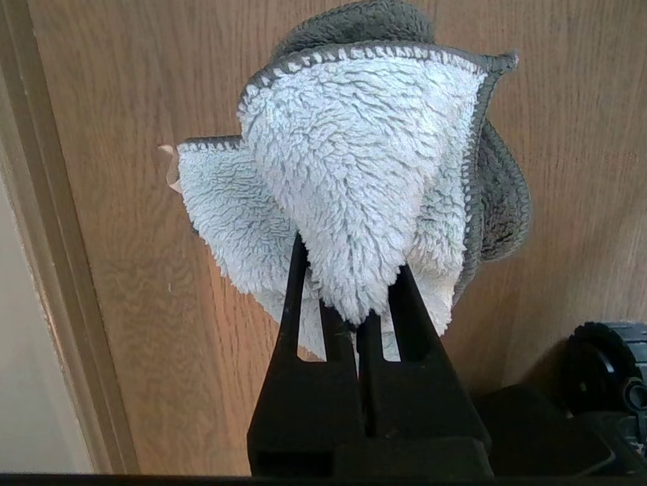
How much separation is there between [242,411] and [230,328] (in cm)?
14.0

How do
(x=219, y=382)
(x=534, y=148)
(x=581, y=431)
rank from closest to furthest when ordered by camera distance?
(x=581, y=431) → (x=534, y=148) → (x=219, y=382)

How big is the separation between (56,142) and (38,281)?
0.143 meters

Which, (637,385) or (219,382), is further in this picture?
(219,382)

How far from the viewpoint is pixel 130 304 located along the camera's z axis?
0.530m

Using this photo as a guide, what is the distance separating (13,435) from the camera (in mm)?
420

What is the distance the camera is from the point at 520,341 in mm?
551

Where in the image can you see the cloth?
[346, 182]

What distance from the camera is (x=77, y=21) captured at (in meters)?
0.391

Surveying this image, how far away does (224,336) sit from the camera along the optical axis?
55.2cm

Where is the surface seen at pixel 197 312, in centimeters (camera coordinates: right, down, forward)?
(-15.6, 8.6, 53.6)

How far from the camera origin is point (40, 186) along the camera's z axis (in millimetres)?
426

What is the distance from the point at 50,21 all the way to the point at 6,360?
32.1 centimetres

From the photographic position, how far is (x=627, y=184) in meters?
0.472

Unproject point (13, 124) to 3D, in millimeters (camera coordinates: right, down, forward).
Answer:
(-286, -109, 391)

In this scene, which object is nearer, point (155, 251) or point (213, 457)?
point (155, 251)

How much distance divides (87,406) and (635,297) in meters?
0.681

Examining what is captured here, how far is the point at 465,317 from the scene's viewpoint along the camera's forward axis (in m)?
0.535
